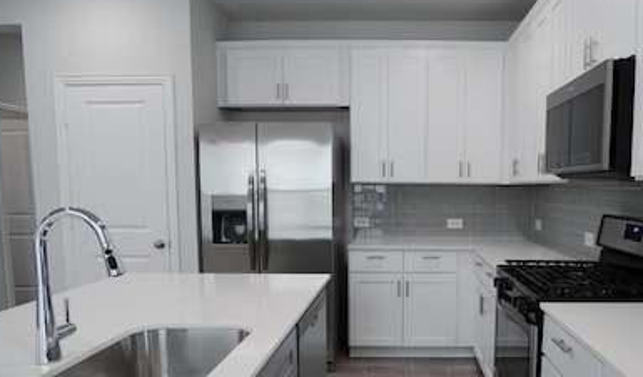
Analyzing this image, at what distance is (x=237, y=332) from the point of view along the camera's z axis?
1541 mm

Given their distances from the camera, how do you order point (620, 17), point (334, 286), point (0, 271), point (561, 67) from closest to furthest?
point (620, 17) < point (561, 67) < point (334, 286) < point (0, 271)

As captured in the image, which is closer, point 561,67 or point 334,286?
point 561,67

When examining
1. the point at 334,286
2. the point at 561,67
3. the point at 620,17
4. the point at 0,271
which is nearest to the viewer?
the point at 620,17

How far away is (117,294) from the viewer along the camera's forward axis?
212 centimetres

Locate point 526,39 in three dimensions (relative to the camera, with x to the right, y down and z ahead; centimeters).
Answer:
(140, -101, 297)

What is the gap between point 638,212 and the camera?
2.01m

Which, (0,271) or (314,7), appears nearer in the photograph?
(314,7)

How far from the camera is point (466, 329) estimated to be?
333cm

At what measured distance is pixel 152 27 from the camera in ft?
12.0

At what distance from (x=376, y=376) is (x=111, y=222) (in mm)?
2288

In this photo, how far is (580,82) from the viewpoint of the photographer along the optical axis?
1868 millimetres

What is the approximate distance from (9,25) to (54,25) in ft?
1.21

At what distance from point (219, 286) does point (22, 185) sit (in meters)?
4.46

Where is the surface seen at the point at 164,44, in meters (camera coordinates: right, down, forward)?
(-1.07, -1.01, 3.63)

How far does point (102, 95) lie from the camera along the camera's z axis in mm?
3730

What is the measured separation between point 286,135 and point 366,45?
3.35ft

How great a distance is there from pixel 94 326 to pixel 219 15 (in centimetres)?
308

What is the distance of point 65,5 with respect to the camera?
3798 mm

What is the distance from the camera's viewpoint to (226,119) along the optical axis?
415cm

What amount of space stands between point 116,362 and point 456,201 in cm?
302

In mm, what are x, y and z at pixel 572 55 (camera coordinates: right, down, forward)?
(1261, -667, 2160)

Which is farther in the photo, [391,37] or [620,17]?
[391,37]
